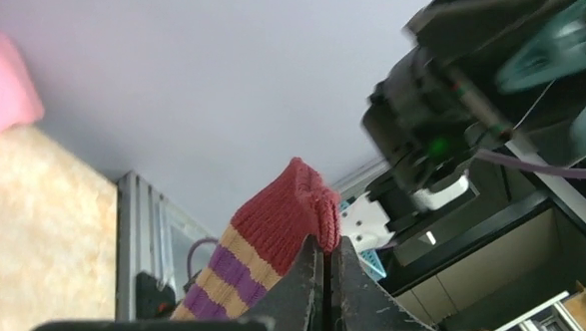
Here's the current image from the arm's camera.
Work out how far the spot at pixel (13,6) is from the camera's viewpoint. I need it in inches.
Close to 22.7 in.

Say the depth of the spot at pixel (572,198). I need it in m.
The camera is 3.527 m from the spot at pixel (572,198).

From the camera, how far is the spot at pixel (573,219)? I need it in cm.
Estimated at 343.9 cm.

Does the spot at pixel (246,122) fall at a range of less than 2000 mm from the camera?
Yep

